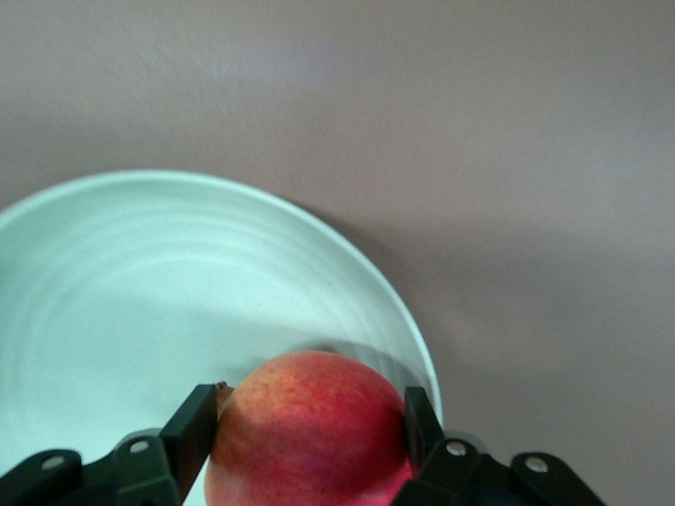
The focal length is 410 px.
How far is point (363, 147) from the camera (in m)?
0.174
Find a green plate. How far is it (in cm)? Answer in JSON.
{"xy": [159, 296], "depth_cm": 18.0}
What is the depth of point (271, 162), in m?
0.175
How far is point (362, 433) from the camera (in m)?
0.130
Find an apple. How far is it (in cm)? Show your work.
Pixel: (311, 432)
Opposite edges: (218, 428), (403, 428)
Size in pixels = 403 − 218 = 185 px
Real size ≈ 6.3 cm
Depth = focal length × real size / size in pixels = 410 × 6.3 / 185 = 14.0 cm
